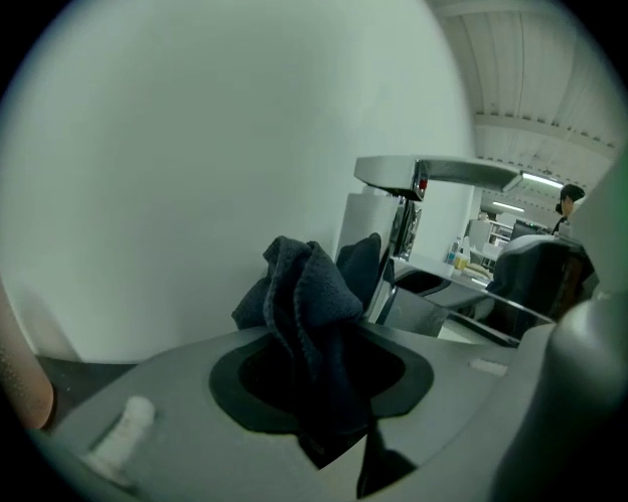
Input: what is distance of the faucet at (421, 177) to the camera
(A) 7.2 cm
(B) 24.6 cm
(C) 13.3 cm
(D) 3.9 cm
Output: A
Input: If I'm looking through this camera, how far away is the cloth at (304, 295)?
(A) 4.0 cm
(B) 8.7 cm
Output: B
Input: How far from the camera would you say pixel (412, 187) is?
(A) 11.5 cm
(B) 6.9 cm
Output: B
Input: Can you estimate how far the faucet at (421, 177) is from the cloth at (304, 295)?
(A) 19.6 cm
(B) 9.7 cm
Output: B
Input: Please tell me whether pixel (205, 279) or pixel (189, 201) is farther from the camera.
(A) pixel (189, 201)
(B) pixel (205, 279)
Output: B
